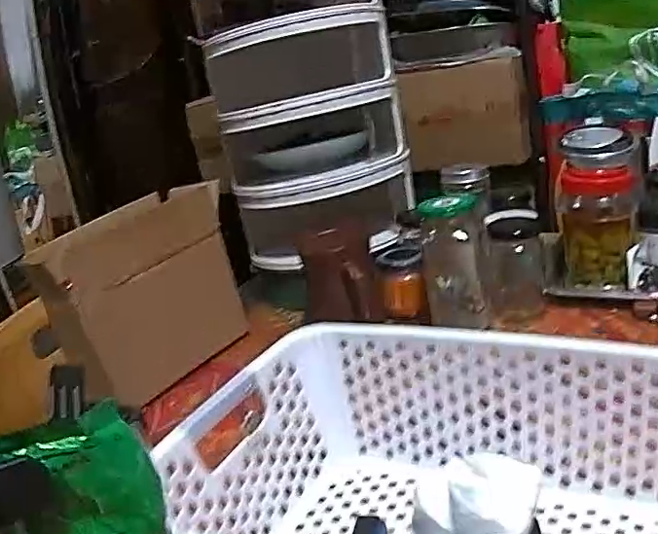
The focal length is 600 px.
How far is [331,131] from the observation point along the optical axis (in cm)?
73.5

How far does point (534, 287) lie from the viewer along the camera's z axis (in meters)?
0.62

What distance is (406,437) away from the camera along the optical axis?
424 millimetres

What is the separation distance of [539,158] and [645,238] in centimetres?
49.6

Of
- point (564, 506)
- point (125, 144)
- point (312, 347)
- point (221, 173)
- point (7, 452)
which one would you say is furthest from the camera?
point (221, 173)

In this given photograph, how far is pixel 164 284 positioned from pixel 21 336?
10.98 inches

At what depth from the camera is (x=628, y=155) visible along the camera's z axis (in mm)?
613

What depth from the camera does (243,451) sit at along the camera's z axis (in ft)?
1.25

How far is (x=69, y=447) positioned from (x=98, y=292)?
1.478 feet

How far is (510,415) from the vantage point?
36.9cm

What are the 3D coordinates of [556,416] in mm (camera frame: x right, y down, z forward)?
(143, 93, 350)

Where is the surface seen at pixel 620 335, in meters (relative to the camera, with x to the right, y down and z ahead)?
(0.296, 0.063, 0.557)

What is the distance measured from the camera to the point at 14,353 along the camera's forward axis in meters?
0.74

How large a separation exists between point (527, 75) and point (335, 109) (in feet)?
1.70

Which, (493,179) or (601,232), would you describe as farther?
(493,179)

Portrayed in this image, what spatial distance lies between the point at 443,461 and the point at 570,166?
38.4cm

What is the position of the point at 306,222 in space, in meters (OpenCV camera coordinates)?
(-0.030, -0.057, 0.755)

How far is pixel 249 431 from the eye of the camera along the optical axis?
40.3cm

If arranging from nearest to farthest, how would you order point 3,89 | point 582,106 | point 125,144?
point 582,106 → point 125,144 → point 3,89

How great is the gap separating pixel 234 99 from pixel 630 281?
51.9 cm

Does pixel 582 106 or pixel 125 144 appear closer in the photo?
pixel 582 106

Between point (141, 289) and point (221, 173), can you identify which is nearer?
point (141, 289)

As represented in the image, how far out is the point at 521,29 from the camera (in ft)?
3.33
